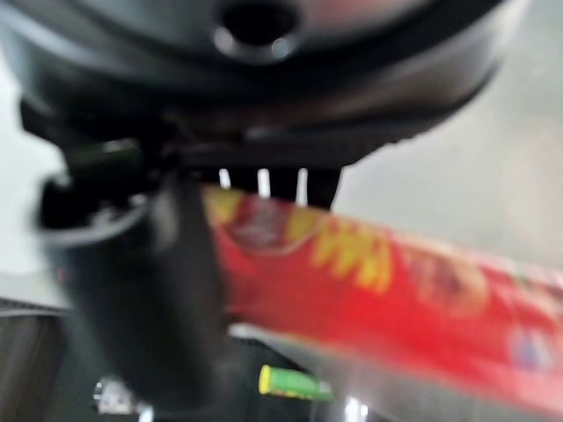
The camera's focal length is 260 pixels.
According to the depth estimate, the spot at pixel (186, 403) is 77 mm from the camera.
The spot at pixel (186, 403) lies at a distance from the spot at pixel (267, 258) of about 48 mm.
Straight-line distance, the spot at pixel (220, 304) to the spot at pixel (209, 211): 28 mm.
